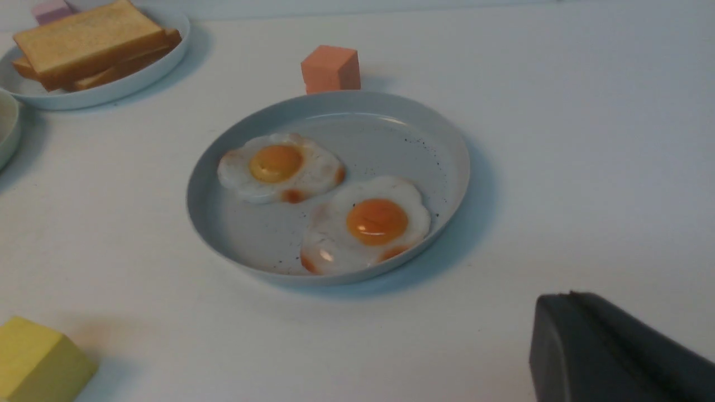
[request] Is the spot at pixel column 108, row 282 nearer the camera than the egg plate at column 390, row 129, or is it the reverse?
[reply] the spot at pixel column 108, row 282
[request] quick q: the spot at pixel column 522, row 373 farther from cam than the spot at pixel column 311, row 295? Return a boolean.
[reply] false
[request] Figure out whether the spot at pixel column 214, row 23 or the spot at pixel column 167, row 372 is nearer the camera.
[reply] the spot at pixel column 167, row 372
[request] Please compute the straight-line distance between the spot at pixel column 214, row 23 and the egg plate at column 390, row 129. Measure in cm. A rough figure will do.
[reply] 31cm
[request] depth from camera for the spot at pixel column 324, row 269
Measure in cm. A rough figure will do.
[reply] 29cm
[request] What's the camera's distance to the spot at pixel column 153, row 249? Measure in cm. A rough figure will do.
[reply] 33cm
